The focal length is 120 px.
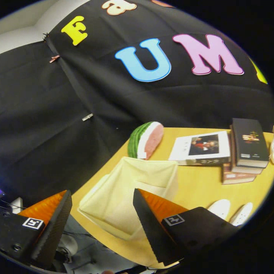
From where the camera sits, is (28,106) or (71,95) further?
(71,95)

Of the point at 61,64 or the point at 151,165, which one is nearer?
the point at 151,165

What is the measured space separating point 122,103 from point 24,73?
93.9 cm

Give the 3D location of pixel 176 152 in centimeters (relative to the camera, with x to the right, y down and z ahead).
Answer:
(18.6, 7.6, 55.8)

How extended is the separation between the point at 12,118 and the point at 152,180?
39.79 inches

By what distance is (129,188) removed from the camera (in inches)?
17.34

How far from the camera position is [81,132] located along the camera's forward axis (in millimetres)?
1020

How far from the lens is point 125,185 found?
16.58 inches

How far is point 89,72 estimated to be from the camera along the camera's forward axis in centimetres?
85.8

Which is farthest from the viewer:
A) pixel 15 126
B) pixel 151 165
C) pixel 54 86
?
pixel 54 86

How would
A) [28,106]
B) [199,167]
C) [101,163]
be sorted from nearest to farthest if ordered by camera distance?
[199,167], [28,106], [101,163]

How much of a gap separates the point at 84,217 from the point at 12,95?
108.6 centimetres

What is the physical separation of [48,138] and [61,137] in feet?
0.341

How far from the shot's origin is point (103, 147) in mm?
1179

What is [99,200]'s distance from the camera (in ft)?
1.059

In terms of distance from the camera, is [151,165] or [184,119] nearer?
[151,165]

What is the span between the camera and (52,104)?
2.704 ft

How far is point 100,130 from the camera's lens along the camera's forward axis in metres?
1.149

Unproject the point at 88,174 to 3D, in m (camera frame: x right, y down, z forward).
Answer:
(-0.414, 0.387, 0.992)

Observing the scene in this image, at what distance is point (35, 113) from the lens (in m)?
0.711

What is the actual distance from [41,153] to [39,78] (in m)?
0.757

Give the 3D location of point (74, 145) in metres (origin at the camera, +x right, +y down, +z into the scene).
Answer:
(-0.515, 0.081, 0.945)

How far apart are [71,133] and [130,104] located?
22.21 inches
